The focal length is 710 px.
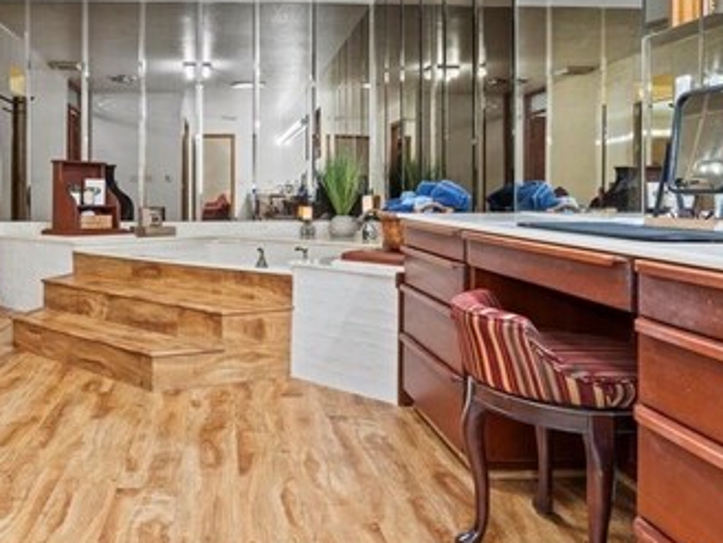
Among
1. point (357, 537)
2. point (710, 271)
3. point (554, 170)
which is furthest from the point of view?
point (554, 170)

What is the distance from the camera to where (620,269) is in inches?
63.9

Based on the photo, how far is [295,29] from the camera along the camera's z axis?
22.0 feet

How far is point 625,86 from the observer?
283 centimetres

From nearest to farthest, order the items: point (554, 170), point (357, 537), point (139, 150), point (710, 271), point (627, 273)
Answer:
1. point (710, 271)
2. point (627, 273)
3. point (357, 537)
4. point (554, 170)
5. point (139, 150)

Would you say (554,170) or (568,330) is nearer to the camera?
(568,330)

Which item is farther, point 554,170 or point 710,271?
point 554,170

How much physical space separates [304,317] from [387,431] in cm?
93

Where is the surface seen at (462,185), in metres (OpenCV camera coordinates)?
(0.60, -0.54, 4.48)

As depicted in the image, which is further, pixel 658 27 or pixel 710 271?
pixel 658 27

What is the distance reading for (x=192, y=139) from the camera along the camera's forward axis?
6749 mm

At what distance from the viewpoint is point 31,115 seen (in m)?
6.17

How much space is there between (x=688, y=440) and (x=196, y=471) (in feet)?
5.46

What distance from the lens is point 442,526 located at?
2218 millimetres

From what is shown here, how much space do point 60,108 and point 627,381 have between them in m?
6.03

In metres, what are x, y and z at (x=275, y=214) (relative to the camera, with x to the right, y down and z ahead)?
(-0.85, -0.57, 6.84)

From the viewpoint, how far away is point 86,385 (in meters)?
3.55

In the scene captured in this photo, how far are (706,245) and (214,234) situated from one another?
537 cm

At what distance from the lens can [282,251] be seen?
250 inches

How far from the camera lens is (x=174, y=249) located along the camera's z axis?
6.01 metres

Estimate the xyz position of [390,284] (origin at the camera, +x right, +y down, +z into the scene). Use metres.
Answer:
(0.12, 0.05, 3.36)

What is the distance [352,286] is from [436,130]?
1948 mm

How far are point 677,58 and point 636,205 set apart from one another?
21.5 inches
